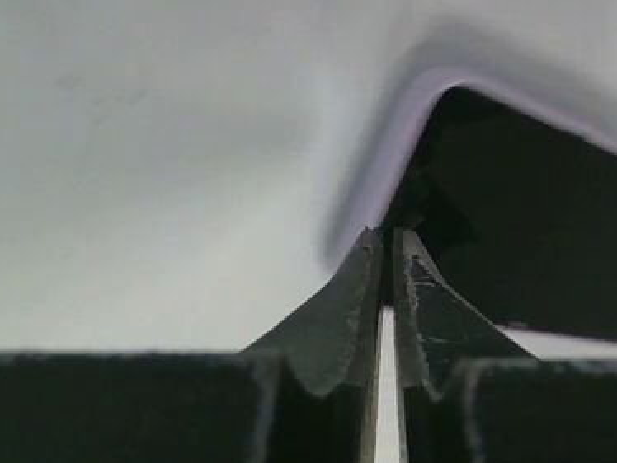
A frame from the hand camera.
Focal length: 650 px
From this vantage point, how far off is point (x=207, y=239)?
Answer: 17.0 centimeters
What's the depth to point (x=436, y=165)?
Answer: 17.5 centimeters
depth of point (x=588, y=102)
Answer: 19.9 centimeters
